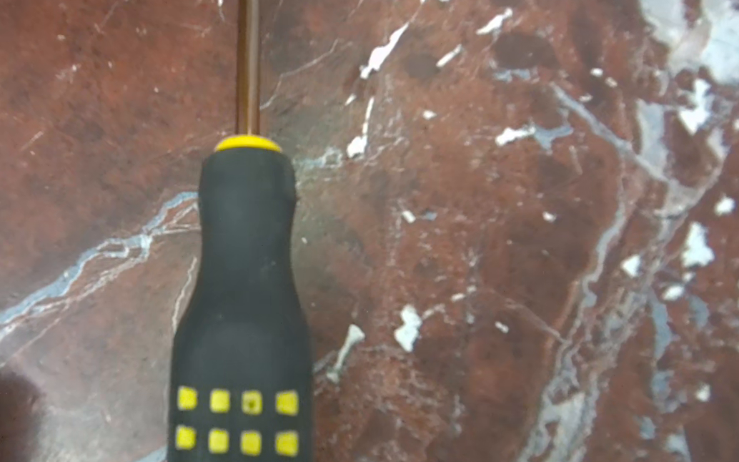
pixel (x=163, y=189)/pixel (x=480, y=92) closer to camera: Pixel (x=163, y=189)
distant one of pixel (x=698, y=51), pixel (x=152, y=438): Pixel (x=698, y=51)
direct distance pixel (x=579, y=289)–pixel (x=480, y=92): 0.048 m
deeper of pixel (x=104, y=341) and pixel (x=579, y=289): Pixel (x=579, y=289)
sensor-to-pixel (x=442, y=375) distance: 0.113 m
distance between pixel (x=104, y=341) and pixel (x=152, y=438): 0.022 m
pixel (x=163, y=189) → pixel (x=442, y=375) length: 0.073 m
